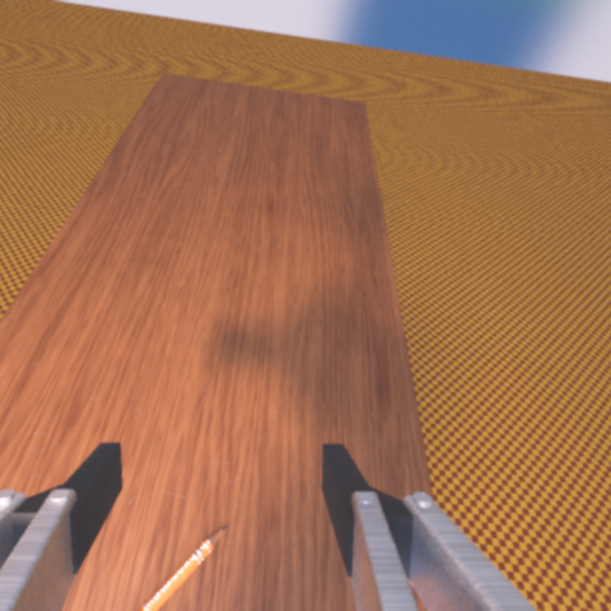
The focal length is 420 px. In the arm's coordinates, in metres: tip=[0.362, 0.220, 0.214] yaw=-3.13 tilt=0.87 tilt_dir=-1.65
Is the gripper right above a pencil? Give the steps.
Pencil: pixel (182, 573)
Where the gripper would land if it went straight down: (205, 580)
Offset right in the picture ~ -0.019 m
Offset up in the picture ~ 0.003 m
Picture right, in the arm's axes = (cos(yaw), sin(yaw)) = (cos(-3.13), sin(-3.13)) = (-1.000, -0.012)
Picture up, in the arm's axes = (-sin(yaw), cos(yaw)) = (0.012, -1.000)
Move = offset right * picture right + offset up * picture up = -0.019 * (-1.000, -0.012) + 0.003 * (0.012, -1.000) = (0.019, -0.003) m
New position = tip + move = (0.362, 0.220) + (0.019, -0.003) = (0.381, 0.217) m
Distance to move = sqrt(0.019**2 + (-0.003)**2) = 0.019 m
Lined up (within 0.02 m)? 0.019 < 0.02, so yes
